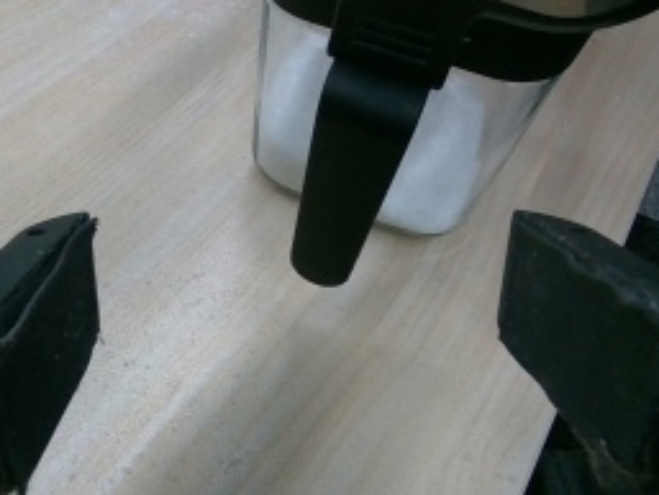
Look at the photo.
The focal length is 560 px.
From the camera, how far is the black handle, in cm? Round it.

10 cm

